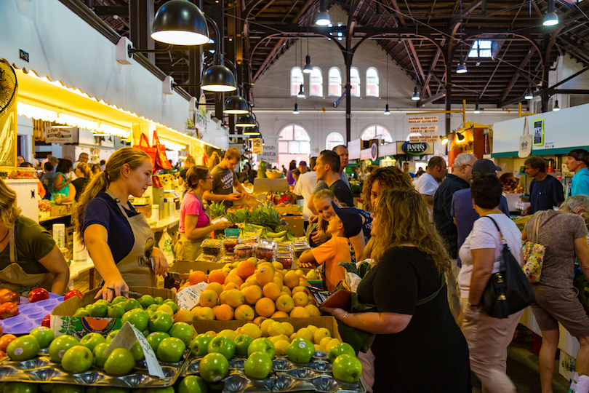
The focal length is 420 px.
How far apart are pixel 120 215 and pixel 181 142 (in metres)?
8.34

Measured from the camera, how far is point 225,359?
1.35 m

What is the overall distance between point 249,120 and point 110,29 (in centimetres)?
405

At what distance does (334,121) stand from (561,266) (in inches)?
871

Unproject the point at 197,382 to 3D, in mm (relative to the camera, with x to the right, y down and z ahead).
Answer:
(-303, 579, 1300)

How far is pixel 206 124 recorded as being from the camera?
10.8 m

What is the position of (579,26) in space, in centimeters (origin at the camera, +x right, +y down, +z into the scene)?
(1131, -673, 1653)

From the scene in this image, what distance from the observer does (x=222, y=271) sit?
2521 mm

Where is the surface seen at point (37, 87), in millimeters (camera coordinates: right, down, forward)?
(-2298, -972, 3729)

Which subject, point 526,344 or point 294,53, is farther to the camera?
point 294,53

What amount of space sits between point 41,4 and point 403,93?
23241 mm

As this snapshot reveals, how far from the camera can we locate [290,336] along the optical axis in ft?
5.60

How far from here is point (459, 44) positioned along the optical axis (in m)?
18.7

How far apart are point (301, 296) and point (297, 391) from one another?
810 millimetres

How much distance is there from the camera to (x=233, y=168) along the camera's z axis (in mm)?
5820

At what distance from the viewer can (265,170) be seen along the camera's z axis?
11.0 metres

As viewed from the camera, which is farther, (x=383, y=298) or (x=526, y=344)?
(x=526, y=344)

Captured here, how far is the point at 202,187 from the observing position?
384 centimetres

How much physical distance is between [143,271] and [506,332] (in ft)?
7.14

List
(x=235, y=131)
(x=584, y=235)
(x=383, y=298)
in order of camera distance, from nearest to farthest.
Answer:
(x=383, y=298), (x=584, y=235), (x=235, y=131)

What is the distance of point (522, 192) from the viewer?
9.02 m

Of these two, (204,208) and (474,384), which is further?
(204,208)

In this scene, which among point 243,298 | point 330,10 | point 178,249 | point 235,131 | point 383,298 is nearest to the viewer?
point 383,298
